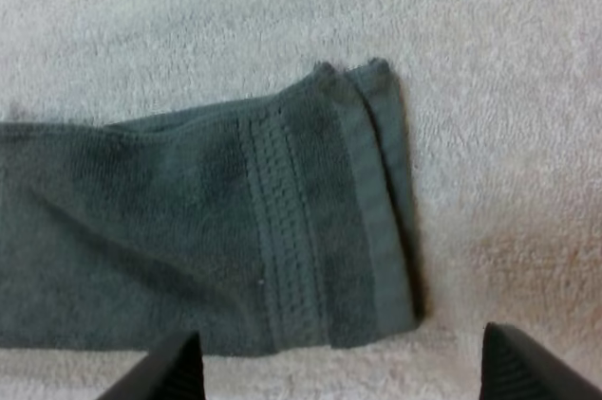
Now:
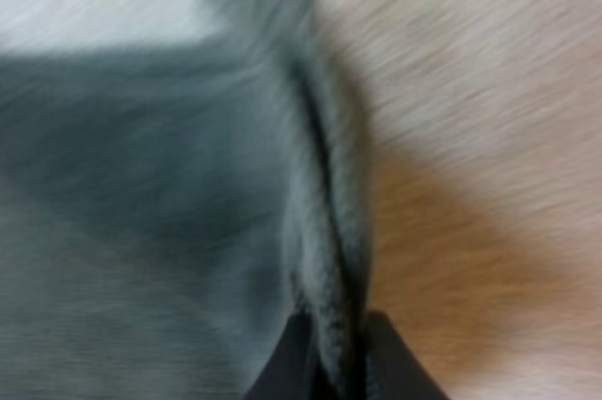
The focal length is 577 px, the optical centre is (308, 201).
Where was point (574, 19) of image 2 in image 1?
out of view
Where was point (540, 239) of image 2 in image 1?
out of view
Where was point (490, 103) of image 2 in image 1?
out of view
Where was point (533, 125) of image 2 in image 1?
out of view
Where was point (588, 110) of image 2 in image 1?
out of view
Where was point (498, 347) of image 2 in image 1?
out of view
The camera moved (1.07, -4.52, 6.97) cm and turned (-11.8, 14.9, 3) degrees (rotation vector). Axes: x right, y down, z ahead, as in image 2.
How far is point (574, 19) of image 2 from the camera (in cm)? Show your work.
Same point in image 1: out of view, so can't triangulate
Estimated depth ≈ 19.4 cm
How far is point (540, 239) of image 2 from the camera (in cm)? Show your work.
Same point in image 1: out of view, so can't triangulate
Estimated depth ≈ 19.8 cm
